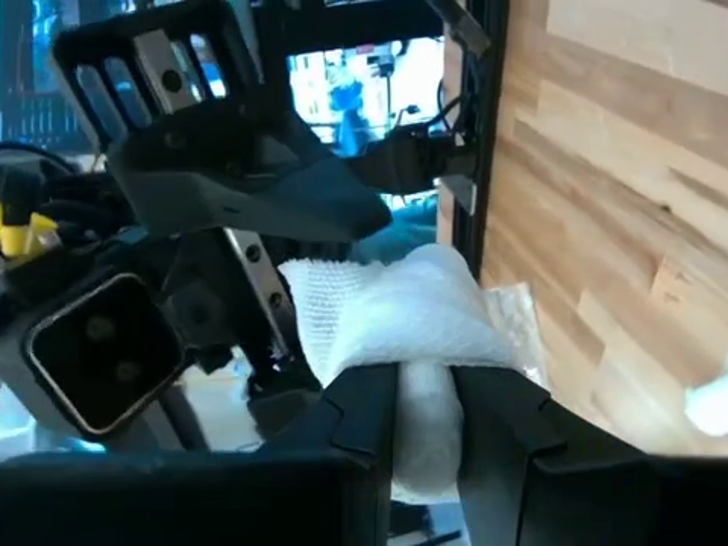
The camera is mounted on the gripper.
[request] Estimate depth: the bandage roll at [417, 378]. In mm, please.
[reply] 88
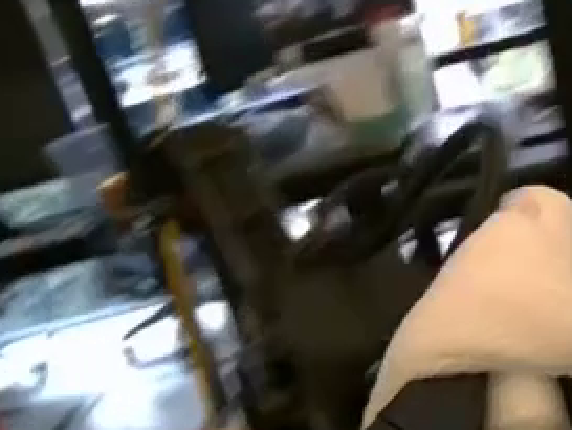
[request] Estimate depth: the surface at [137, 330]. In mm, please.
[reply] 3358
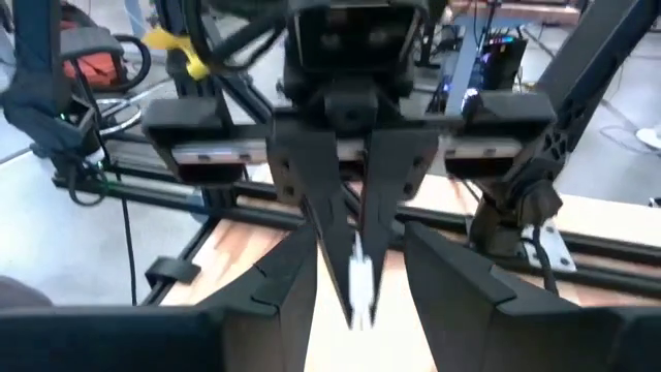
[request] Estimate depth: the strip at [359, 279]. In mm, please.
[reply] 129
